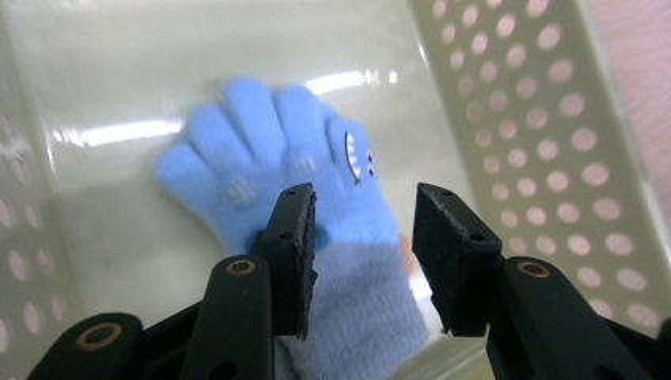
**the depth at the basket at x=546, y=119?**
The basket at x=546, y=119 sits about 15.1 cm away.

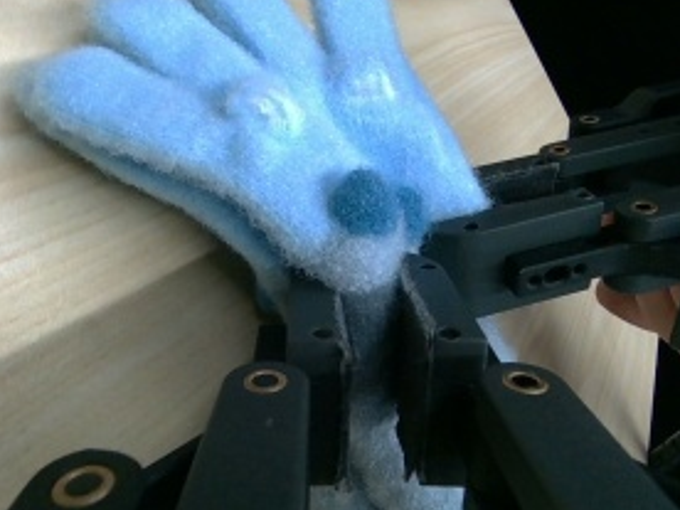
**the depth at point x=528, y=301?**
Point x=528, y=301 sits about 11.1 cm away.

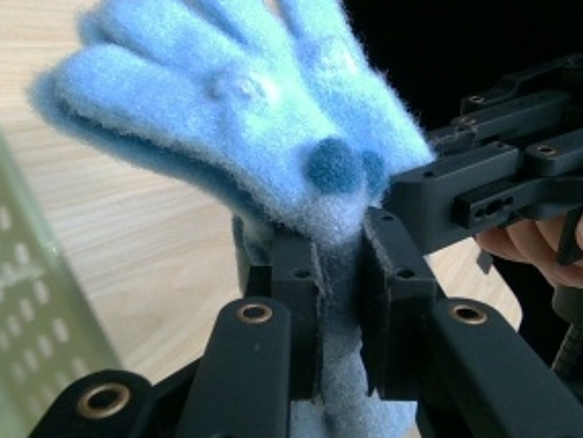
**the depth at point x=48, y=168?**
Point x=48, y=168 sits about 25.5 cm away.

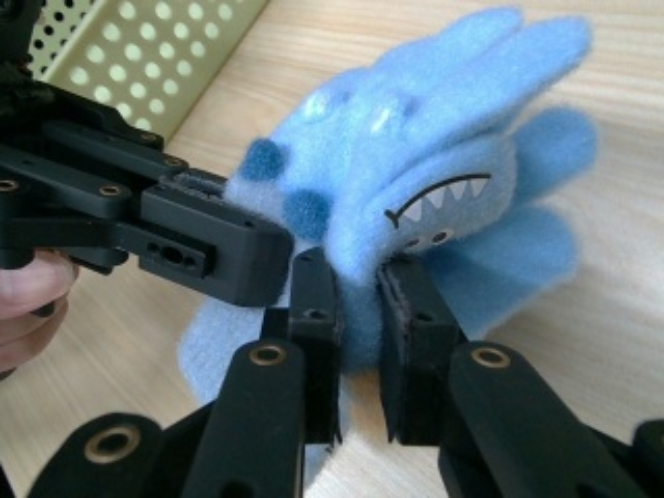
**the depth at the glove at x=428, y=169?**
The glove at x=428, y=169 sits about 8.9 cm away.

